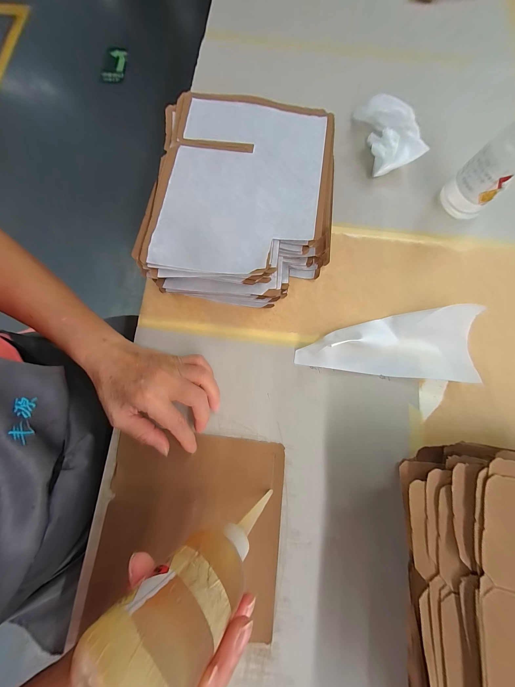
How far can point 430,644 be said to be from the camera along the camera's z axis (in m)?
0.172

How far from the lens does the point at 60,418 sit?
0.230 meters

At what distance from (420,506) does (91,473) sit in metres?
0.363

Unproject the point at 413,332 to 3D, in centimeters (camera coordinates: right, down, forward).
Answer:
(20.0, -1.4, 29.8)

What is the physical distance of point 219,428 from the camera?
0.927 feet

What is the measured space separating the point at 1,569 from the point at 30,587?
0.104 m

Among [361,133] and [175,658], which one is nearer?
[175,658]

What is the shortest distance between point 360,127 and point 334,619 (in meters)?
0.647

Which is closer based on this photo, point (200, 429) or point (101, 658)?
point (101, 658)

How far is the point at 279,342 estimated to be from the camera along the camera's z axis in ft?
1.000

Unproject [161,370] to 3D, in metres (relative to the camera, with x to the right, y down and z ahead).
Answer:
(-0.100, 0.029, 0.244)

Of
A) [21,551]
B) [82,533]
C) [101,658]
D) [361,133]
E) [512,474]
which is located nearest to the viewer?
[101,658]

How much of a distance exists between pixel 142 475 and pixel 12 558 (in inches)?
4.21

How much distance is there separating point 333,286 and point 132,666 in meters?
0.354

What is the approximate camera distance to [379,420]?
0.938 ft

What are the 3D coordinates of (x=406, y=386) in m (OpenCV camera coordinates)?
(0.187, 0.055, 0.293)

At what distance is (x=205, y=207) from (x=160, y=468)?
311mm

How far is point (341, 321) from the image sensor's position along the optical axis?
1.018ft

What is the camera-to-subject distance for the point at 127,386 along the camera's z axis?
23.5 centimetres

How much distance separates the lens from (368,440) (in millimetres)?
280

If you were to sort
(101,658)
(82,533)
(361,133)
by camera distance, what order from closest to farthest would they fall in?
1. (101,658)
2. (82,533)
3. (361,133)

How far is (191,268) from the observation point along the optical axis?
0.836 feet

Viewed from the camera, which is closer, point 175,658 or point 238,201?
point 175,658
